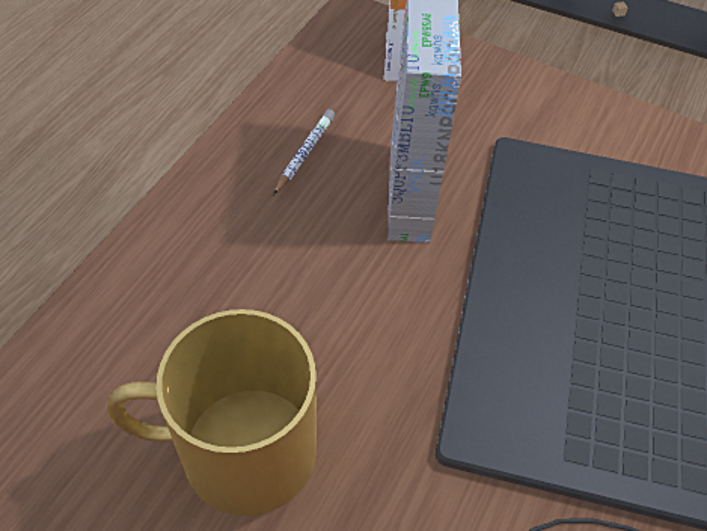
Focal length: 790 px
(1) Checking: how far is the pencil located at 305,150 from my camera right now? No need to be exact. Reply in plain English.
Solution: Around 26 inches.
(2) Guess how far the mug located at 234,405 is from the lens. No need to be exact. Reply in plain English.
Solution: Its depth is about 21 inches.
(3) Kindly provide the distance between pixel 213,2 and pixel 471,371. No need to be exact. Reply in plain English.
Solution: It's about 68 inches.
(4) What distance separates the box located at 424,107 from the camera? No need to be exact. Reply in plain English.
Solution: Maybe 20 inches.
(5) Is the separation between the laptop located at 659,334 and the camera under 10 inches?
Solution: No
